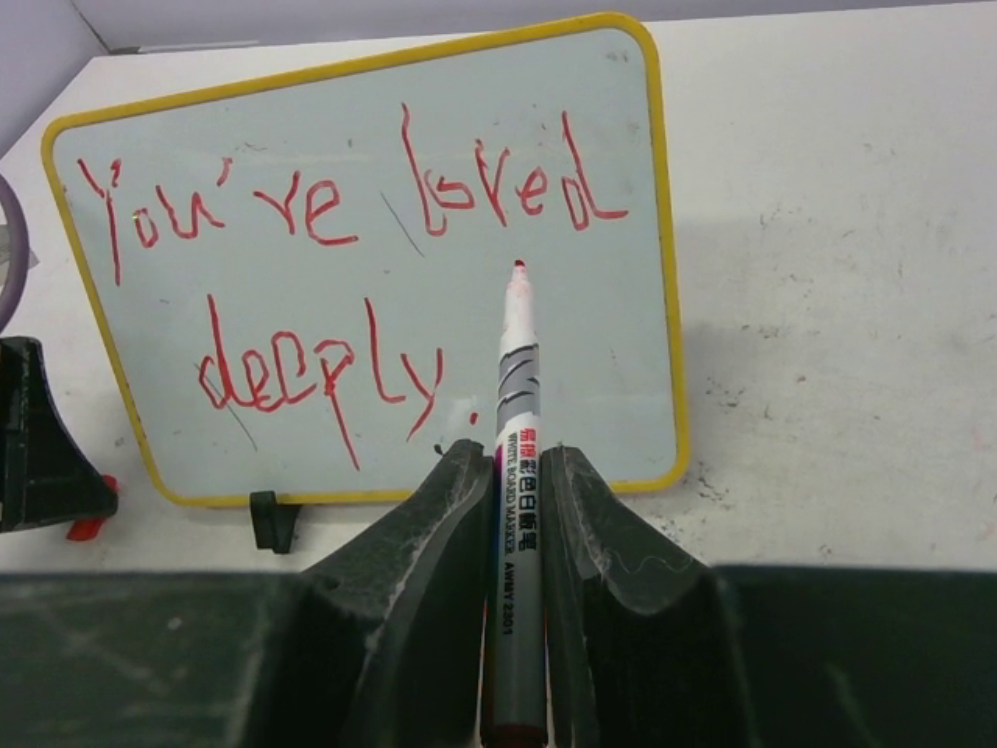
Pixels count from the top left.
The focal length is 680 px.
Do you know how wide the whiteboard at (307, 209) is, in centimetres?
It's about 21 cm across.

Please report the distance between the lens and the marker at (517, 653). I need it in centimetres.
The depth is 10 cm.

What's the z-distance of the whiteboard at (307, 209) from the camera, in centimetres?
Somewhere near 32 cm.

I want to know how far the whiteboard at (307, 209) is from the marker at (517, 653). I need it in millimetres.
About 263 mm, straight-line.

